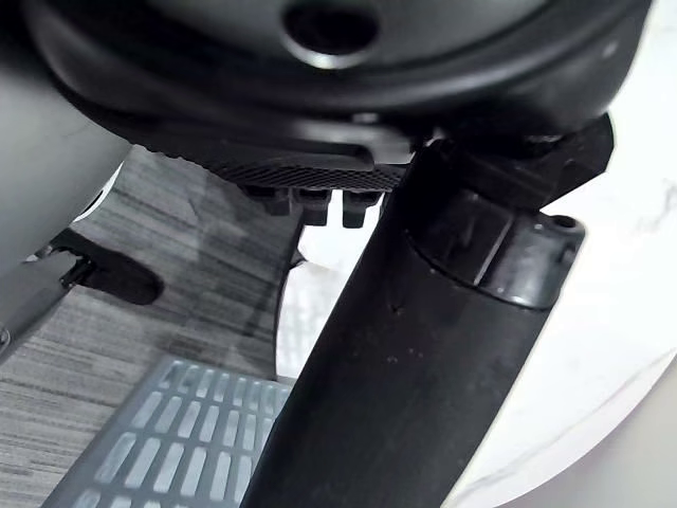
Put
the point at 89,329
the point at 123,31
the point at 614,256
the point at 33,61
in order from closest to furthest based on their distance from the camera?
1. the point at 123,31
2. the point at 33,61
3. the point at 614,256
4. the point at 89,329

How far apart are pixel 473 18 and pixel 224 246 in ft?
2.042

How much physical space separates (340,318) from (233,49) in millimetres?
45

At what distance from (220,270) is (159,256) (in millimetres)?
106

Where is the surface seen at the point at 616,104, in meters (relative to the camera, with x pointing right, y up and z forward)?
(0.270, 0.171, 0.320)

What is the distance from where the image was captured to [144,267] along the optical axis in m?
0.572

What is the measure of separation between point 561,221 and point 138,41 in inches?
2.67

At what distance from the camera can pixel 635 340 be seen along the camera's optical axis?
1.726 ft

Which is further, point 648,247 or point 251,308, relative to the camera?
point 251,308

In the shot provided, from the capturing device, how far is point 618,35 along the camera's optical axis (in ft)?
0.126

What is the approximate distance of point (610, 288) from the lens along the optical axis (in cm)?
44.7

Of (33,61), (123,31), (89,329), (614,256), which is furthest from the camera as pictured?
(89,329)

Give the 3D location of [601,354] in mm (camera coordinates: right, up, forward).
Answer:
(403, -133, 511)

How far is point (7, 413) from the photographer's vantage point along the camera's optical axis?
1.937ft

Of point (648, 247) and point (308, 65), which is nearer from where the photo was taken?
point (308, 65)

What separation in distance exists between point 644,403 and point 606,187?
0.533 m

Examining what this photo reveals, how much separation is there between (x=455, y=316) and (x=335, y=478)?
0.118ft

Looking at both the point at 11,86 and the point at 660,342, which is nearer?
the point at 11,86

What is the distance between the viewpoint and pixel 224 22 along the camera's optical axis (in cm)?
3.7

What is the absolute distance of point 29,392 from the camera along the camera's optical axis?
1.937 ft

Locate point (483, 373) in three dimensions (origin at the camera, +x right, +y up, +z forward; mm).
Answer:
(23, -17, 54)

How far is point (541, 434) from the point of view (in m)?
0.557

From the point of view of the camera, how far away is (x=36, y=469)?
0.653 meters
